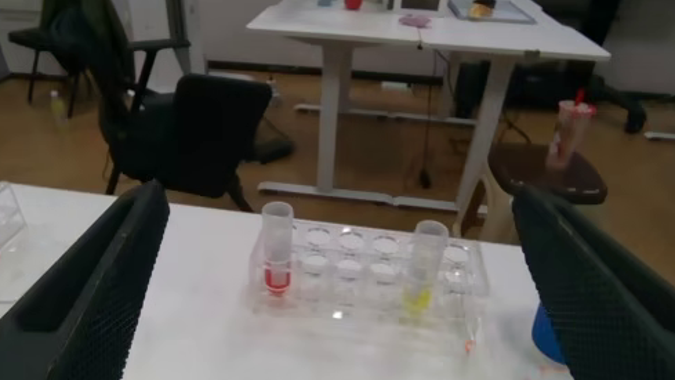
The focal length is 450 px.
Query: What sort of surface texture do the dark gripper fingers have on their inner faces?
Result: A fine grid-like mesh
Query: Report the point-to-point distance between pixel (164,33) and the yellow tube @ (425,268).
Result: My estimate is 193 cm.
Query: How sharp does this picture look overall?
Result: It looks rather soft and slightly blurry.
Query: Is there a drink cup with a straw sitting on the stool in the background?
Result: Yes, there is
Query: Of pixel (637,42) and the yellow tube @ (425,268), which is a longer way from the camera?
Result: Pixel (637,42) is farther.
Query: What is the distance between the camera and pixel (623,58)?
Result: It's 310 cm away.
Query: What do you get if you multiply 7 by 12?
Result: 84
